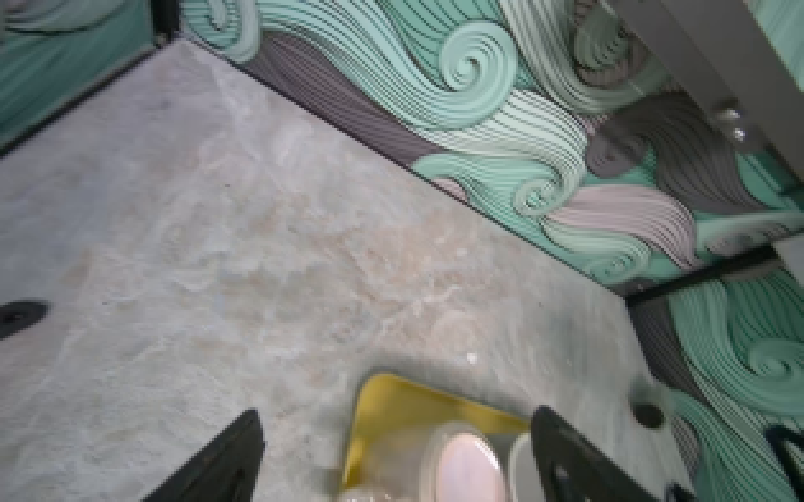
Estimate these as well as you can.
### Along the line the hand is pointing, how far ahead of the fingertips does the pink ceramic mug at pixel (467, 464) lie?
68 mm.

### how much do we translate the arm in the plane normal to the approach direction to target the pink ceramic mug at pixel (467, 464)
Right 57 mm, then down 147 mm.

